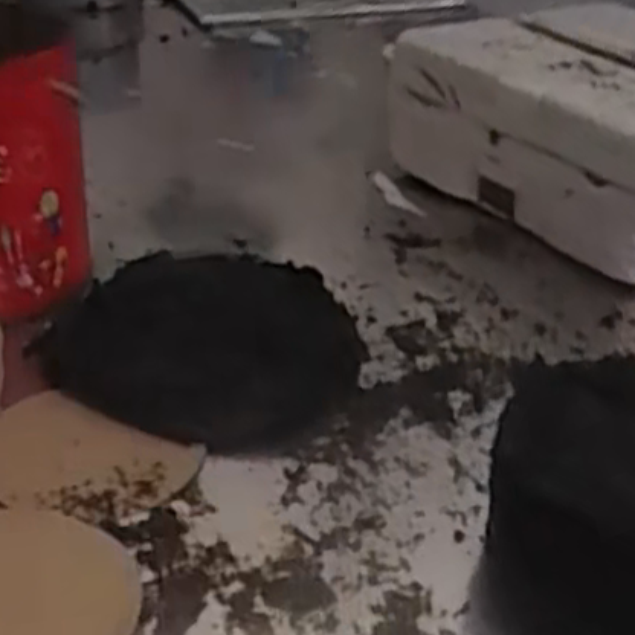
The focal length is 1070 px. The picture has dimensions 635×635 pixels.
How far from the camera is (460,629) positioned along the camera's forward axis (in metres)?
0.570

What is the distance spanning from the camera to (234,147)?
117.8cm

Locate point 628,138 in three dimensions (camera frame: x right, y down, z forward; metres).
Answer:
(0.237, -0.137, 0.812)

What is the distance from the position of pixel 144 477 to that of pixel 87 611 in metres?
0.136

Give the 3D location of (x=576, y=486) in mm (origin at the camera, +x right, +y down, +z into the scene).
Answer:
(134, 87, 540)

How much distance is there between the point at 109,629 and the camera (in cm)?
52.8

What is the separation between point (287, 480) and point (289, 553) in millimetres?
66

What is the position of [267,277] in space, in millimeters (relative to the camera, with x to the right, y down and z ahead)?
(-37, -30, 828)

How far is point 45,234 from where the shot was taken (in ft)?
2.522

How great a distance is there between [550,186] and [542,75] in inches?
4.00

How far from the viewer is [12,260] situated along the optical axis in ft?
2.479

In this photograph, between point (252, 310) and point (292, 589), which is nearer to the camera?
point (292, 589)

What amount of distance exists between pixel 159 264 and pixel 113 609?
0.349 metres

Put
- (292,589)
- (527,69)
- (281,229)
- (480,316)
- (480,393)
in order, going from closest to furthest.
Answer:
(292,589) < (480,393) < (480,316) < (527,69) < (281,229)

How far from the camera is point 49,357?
779 mm

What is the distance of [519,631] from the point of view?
0.549 meters

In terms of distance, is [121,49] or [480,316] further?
[121,49]

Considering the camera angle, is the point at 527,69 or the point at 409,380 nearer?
the point at 409,380

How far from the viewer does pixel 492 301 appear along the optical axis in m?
0.847

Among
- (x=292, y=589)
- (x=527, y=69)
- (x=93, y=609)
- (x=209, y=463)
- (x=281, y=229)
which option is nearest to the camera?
(x=93, y=609)

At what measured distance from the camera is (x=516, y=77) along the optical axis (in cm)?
92.1

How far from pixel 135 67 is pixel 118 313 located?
694 mm

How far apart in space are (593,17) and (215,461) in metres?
0.689
